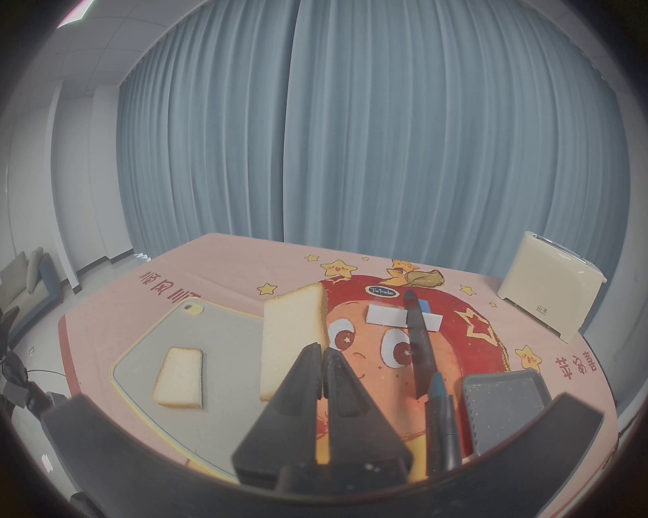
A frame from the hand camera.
Q: Determine the distance from point (323, 236) to point (298, 121). Report lengths in cm. No need to be exact.
A: Approximately 65cm
Q: Answer this for the image: point (258, 404) closer to the camera than point (164, 300)? Return a boolean.
A: True
Q: What's the z-distance of point (329, 176) from the camera (cm)? No need to be exact.
A: Approximately 87cm
